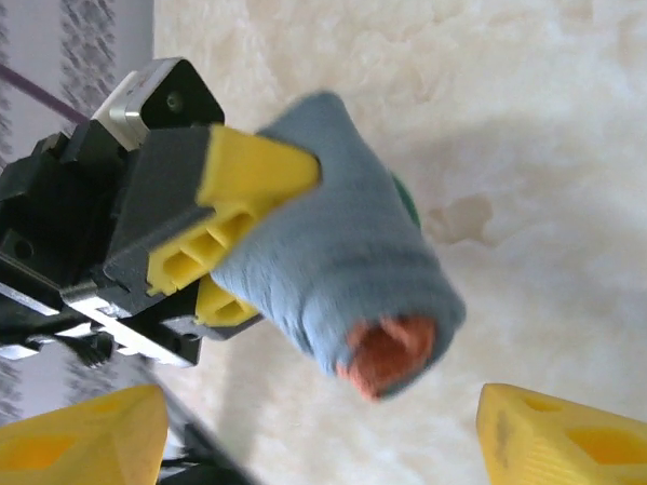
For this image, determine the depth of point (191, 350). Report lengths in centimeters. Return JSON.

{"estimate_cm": 17.9}

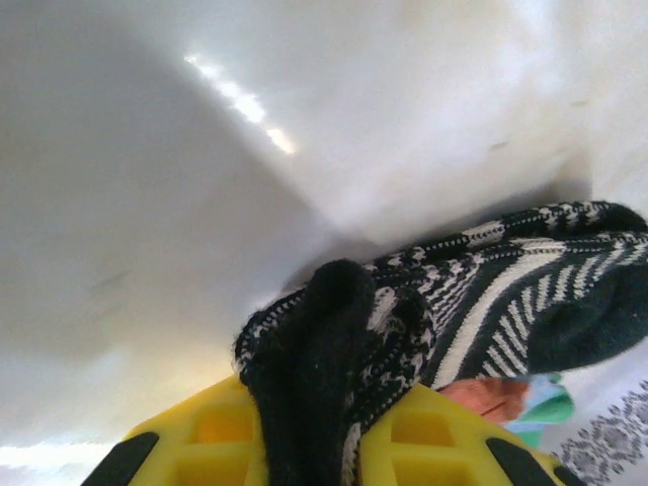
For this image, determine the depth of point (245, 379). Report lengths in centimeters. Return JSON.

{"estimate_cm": 7.4}

